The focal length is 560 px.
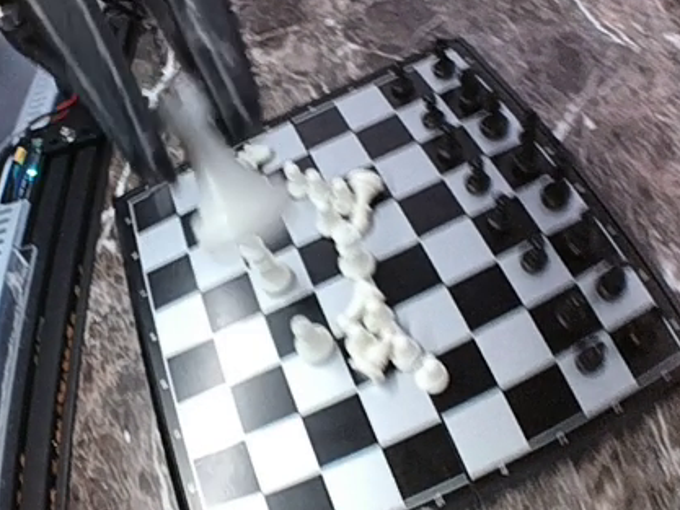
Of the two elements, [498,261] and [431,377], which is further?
[498,261]

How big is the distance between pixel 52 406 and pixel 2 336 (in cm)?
7.9

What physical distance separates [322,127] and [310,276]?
0.364 feet

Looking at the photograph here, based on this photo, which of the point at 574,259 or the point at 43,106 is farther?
the point at 43,106

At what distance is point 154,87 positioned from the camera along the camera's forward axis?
1.517 feet

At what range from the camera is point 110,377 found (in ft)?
1.076

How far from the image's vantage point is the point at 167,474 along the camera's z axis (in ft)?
0.950

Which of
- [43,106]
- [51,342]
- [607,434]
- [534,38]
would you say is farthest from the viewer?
[43,106]

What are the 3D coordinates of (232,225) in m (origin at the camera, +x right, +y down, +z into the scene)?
(-0.017, -0.005, 0.087)

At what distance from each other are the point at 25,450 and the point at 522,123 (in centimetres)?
38.7

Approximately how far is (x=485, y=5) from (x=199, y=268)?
312 mm

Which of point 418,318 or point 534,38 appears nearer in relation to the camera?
point 418,318

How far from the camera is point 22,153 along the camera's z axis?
45.6cm

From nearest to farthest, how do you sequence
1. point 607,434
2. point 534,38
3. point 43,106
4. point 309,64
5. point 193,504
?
1. point 607,434
2. point 193,504
3. point 534,38
4. point 309,64
5. point 43,106

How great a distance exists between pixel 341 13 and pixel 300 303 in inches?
10.89

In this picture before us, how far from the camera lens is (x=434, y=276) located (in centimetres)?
29.9

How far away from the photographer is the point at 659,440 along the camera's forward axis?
246 millimetres

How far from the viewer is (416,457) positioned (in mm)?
255

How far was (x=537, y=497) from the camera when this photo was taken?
0.811 ft

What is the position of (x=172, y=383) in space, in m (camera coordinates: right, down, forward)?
(-0.094, 0.073, 0.299)

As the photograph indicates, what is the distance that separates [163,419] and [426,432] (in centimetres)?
14.2

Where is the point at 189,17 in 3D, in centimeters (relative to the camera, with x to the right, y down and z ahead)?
(-2.2, -3.7, 7.8)

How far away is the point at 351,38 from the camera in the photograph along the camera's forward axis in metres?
0.434
